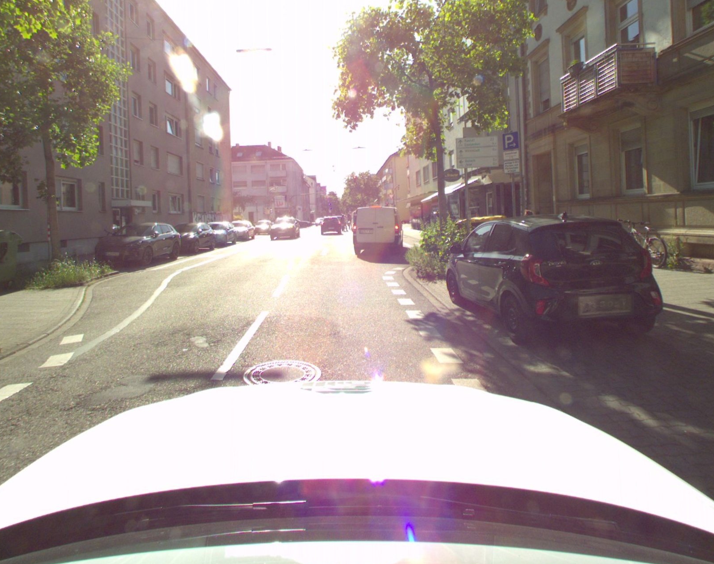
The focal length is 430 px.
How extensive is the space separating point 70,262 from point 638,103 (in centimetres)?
1503

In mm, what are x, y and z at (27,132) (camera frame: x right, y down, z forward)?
(-9236, -4073, 10978)

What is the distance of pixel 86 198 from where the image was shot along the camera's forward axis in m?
18.7

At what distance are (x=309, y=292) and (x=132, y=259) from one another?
959 cm

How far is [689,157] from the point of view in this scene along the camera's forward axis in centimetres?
955

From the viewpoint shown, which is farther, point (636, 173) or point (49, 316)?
point (636, 173)

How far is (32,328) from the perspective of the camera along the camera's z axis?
6670 millimetres

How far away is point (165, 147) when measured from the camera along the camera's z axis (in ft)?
89.6

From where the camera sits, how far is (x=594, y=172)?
1277 cm

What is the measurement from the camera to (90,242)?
19236 millimetres

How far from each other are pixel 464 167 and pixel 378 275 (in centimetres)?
347

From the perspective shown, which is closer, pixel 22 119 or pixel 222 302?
pixel 222 302

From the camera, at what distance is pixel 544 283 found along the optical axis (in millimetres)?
5055

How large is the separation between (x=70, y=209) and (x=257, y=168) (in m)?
61.2

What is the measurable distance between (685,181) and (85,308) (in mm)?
12924

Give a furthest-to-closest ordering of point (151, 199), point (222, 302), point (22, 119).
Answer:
1. point (151, 199)
2. point (22, 119)
3. point (222, 302)

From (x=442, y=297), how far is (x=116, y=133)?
21.2 m

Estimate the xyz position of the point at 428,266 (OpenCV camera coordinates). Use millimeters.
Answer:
(1800, -447, 11301)

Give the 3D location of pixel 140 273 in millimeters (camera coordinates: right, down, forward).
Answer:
(-7412, -299, 14265)

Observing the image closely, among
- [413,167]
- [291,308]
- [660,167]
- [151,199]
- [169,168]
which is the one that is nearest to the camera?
[291,308]

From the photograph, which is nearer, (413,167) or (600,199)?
(600,199)

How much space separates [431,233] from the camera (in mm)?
12700

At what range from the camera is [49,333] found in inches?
254
